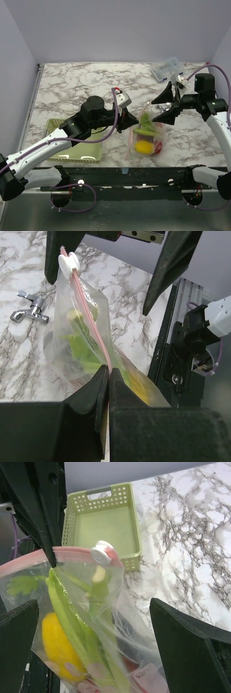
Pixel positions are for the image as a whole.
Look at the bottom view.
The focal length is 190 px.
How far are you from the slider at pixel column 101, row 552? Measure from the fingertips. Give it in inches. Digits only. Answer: 1.6
